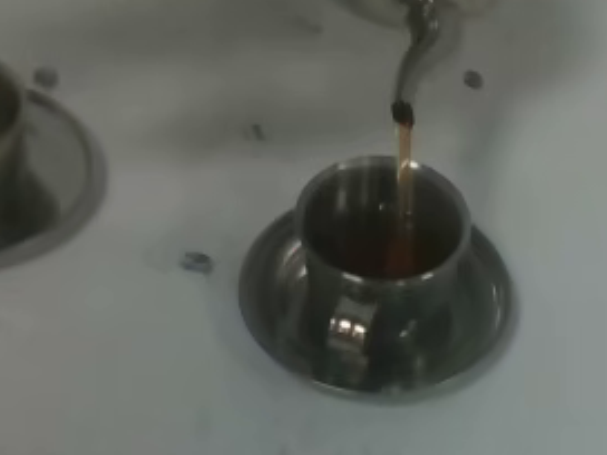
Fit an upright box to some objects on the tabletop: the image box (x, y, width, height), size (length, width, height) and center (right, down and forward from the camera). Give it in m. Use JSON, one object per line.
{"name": "metal saucer", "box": [239, 212, 277, 189], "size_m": [0.096, 0.069, 0.019], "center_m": [0.026, 0.028, 0.461]}

